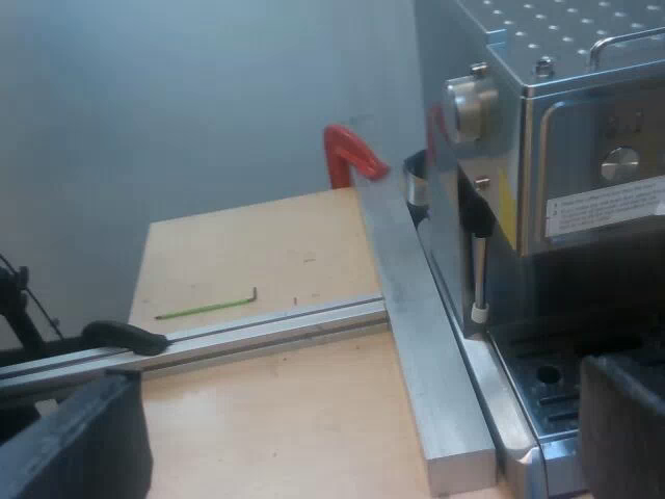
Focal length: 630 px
Where along the depth axis is the espresso machine at x=561, y=156, counting from the camera (centimeters)? Return JSON. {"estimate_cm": 31.4}
Find out if the spot at pixel x=475, y=408 is farther than 30cm from the camera
Return JSON. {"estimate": true}
How much farther from the camera is the spot at pixel x=6, y=140 than the spot at pixel x=605, y=76 (centimeters)? Return JSON. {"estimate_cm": 93.5}
Need depth of the spot at pixel x=555, y=457 from the camera. (Unit: centimeters) Return JSON. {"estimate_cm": 44.3}
What's the camera's distance to the spot at pixel x=264, y=336 (centimeters)? Return JSON. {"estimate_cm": 61.2}
Find the distance between the spot at pixel x=62, y=147 and the camera. (Unit: centimeters) Return JSON. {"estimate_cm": 124.9}
What's the camera's distance to the spot at pixel x=633, y=51 (centimeters)? Return JSON. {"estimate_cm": 30.6}
